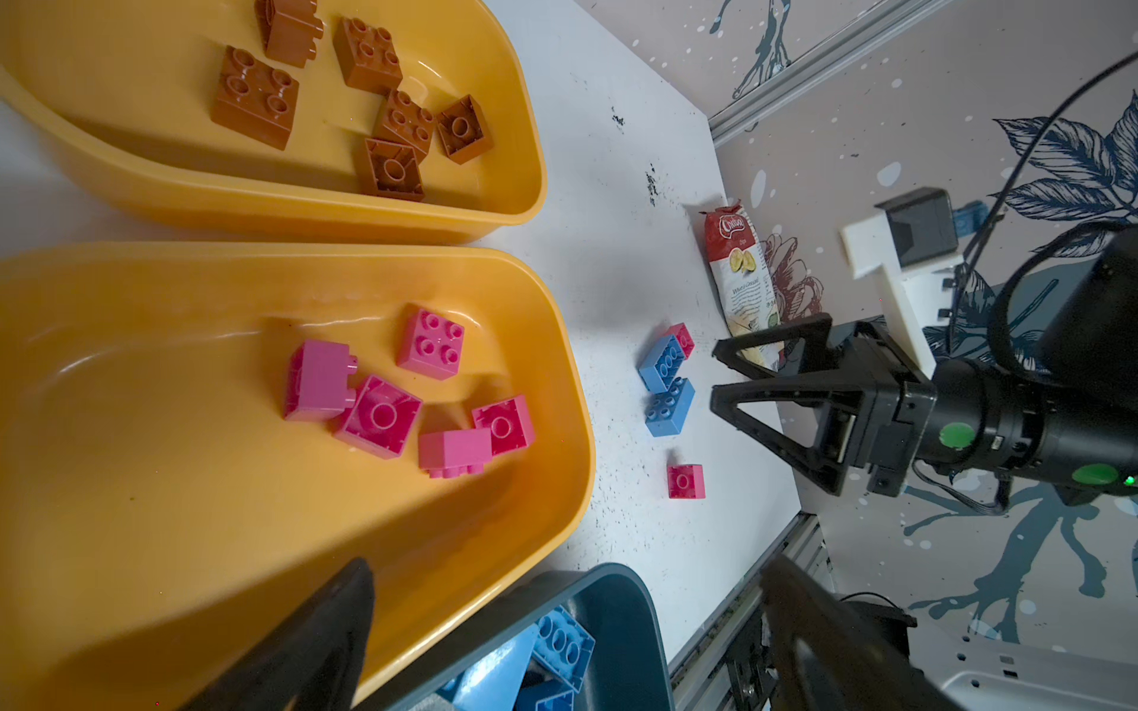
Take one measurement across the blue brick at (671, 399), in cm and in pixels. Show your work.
Physical size: about 6.5 cm
Edges: (658, 436), (680, 378)
Size in the image = sqrt((680 - 658)^2 + (436 - 378)^2) = 62 px
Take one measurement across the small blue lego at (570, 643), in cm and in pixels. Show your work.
Physical size: about 3.4 cm
Edges: (548, 669), (583, 629)
Size in the image = sqrt((583 - 548)^2 + (669 - 629)^2) = 53 px
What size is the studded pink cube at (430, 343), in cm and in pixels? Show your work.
Physical size: about 3.4 cm
Edges: (405, 336), (461, 353)
Size in the image = sqrt((461 - 405)^2 + (353 - 336)^2) = 59 px
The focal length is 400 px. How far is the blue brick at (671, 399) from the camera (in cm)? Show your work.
Distance = focal length * physical size / size in the image = 400 * 6.5 / 62 = 41.9 cm
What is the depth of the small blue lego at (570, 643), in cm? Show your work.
Distance = focal length * physical size / size in the image = 400 * 3.4 / 53 = 25.7 cm
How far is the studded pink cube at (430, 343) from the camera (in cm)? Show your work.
Distance = focal length * physical size / size in the image = 400 * 3.4 / 59 = 23.1 cm
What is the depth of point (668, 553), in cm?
39.8
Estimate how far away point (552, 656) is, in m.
0.27
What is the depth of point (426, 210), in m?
0.21
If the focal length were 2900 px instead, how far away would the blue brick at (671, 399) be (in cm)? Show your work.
Distance = focal length * physical size / size in the image = 2900 * 6.5 / 62 = 304.0 cm
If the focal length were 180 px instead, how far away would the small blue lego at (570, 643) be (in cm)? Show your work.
Distance = focal length * physical size / size in the image = 180 * 3.4 / 53 = 11.5 cm
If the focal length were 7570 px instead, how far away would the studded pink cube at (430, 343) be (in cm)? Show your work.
Distance = focal length * physical size / size in the image = 7570 * 3.4 / 59 = 436.2 cm
